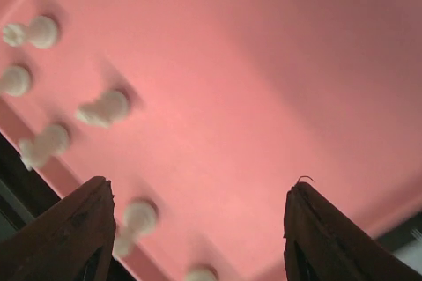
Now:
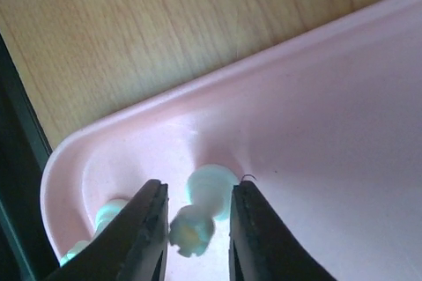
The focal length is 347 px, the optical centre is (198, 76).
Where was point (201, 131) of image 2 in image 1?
[38, 1]
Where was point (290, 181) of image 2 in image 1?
[89, 7]
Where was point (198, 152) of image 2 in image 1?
[41, 14]
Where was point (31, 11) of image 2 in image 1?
out of view
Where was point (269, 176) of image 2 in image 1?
[79, 9]
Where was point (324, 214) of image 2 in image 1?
[112, 17]
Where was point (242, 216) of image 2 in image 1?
on the gripper
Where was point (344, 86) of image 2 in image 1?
out of view
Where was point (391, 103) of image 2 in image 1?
out of view
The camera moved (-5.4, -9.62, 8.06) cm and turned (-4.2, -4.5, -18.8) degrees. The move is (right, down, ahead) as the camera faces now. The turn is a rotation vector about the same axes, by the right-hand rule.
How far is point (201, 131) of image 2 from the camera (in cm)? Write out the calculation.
Same point in image 1: (38, 1)
Lens distortion: small
Without the rotation = (38, 1) rotated by (4.2, 4.5, 18.8) degrees = (102, -66)
Parallax in y = -66 - 131 = -197 px
Pixels from centre = -66 - 76 = -142 px
Depth = (focal length × move down - pixels from centre × move ahead) / parallax = (347 × (-9.62) - (-142) × 8.06) / (-197) = (-3338.14 - (-1144.52)) / (-197) = -2193.62 / (-197) = 11.1 cm
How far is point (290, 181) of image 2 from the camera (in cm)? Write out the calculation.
Same point in image 1: (89, 7)
Lens distortion: small
Without the rotation = (89, 7) rotated by (4.2, 4.5, 18.8) degrees = (148, -45)
Parallax in y = -45 - 181 = -226 px
Pixels from centre = -45 - 76 = -121 px
Depth = (focal length × move down - pixels from centre × move ahead) / parallax = (347 × (-9.62) - (-121) × 8.06) / (-226) = (-3338.14 - (-975.26)) / (-226) = -2362.88 / (-226) = 10.5 cm
